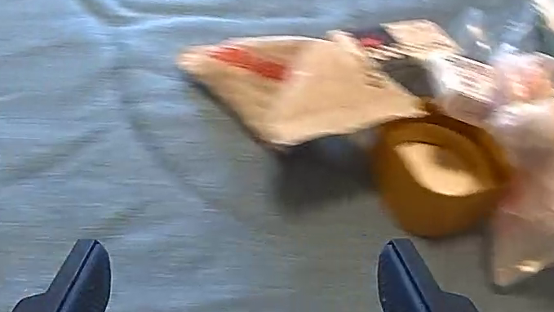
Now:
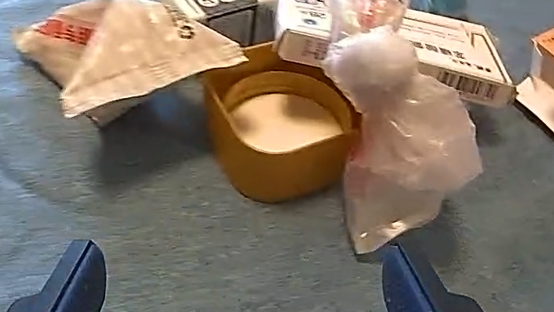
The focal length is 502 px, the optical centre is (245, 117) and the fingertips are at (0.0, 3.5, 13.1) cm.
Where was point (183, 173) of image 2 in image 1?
[350, 204]
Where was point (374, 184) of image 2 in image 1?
[521, 228]
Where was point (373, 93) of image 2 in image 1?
[532, 153]
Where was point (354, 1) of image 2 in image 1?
[516, 74]
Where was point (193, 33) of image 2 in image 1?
[379, 82]
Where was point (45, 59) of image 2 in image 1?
[219, 84]
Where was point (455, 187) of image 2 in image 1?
out of view
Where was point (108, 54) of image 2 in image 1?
[309, 92]
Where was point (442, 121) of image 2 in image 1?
out of view
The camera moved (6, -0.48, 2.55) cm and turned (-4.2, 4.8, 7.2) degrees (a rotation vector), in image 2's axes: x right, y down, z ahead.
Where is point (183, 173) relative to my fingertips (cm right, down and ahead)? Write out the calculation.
In image 1: (350, 204)
Lens distortion: small
Corrected for the turn = (350, 204) rotated by (4.2, -4.8, -7.2) degrees = (314, 155)
Disparity in x = 314 - 183 = 131 px
Pixels from centre = 314 - 245 = 69 px
Depth = (focal length × move right - pixels from centre × move ahead) / disparity = (502 × 6 - 69 × 2.55) / 131 = (3012 - 175.95) / 131 = 2836.05 / 131 = 21.6 cm
Right of the camera = (x - centre x) × depth / focal length = (183 - 245) × 21.6 / 502 = -2.7 cm
Down from the camera = (y - centre y) × depth / focal length = (173 - 117) × 21.6 / 502 = 2.4 cm
From the fingertips = (right, down, depth) - fingertips = (-2.7, 2.4, 21.6) - (0.0, 3.5, 13.1) = (-2.7, -1.1, 8.5) cm
Is that point where the fingertips would close? no
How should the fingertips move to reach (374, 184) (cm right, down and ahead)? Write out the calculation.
In image 1: (521, 228)
Lens distortion: too large to triangulate
Depth ≈ 17.2 cm
Right of the camera ≈ 4.6 cm
Down from the camera ≈ 2.4 cm
From the fingertips = (right, down, depth) - fingertips = (4.6, 2.4, 17.2) - (0.0, 3.5, 13.1) = (4.6, -1.1, 4.1) cm
Is that point where the fingertips would close? no
